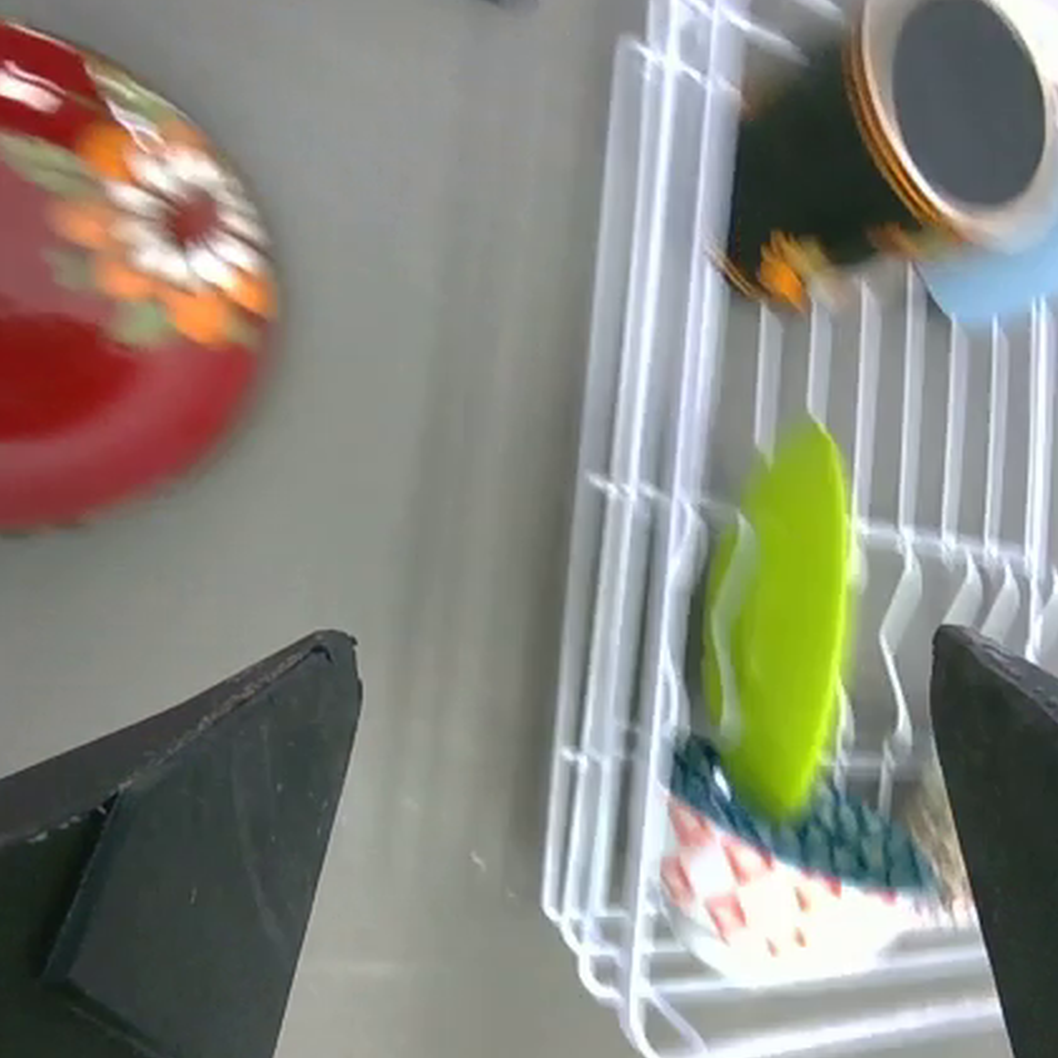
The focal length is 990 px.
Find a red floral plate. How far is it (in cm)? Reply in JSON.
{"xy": [13, 270], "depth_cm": 30.5}
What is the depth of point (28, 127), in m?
0.31
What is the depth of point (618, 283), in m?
0.43
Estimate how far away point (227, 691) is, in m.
0.12
